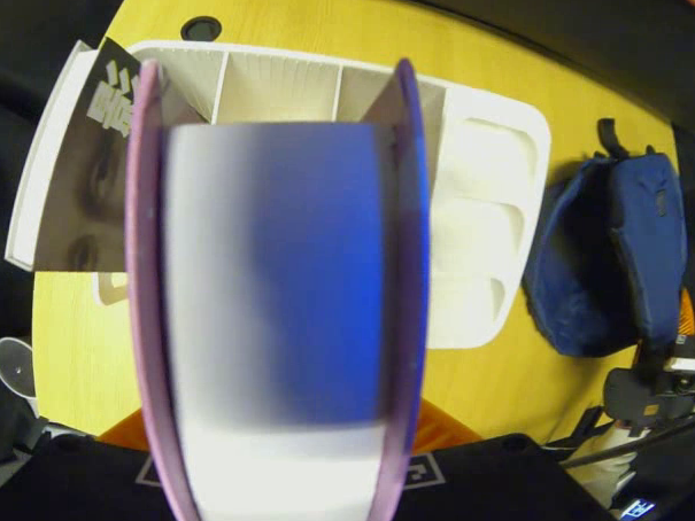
**Question:** Which one is deeper in the image, the spot at pixel (542, 258) or the bookshelf at pixel (489, 173)?
A: the spot at pixel (542, 258) B: the bookshelf at pixel (489, 173)
**Answer:** A

**Question:** Which one is deeper in the image, the spot at pixel (64, 243) or the spot at pixel (4, 309)?
A: the spot at pixel (4, 309) B: the spot at pixel (64, 243)
**Answer:** A

**Question:** Which one is deeper in the image, the spot at pixel (475, 341) or the spot at pixel (334, 69)?
A: the spot at pixel (334, 69) B: the spot at pixel (475, 341)
**Answer:** B

**Question:** Which one is deeper in the image, the spot at pixel (458, 36) or the spot at pixel (512, 296)?
A: the spot at pixel (458, 36) B: the spot at pixel (512, 296)
**Answer:** A

**Question:** Distance, the spot at pixel (64, 243) to the bookshelf at pixel (489, 173)?
A: 63.3 centimetres B: 30.6 centimetres
**Answer:** B

**Question:** How much distance lies between the spot at pixel (334, 69) and the spot at pixel (458, 36), point to point?
A: 36.0 centimetres B: 60.3 centimetres
**Answer:** A

**Question:** What's the spatial distance between the spot at pixel (4, 309) and the spot at pixel (475, 341)?
A: 295.1 centimetres B: 492.1 centimetres C: 106.2 centimetres D: 177.0 centimetres
**Answer:** C

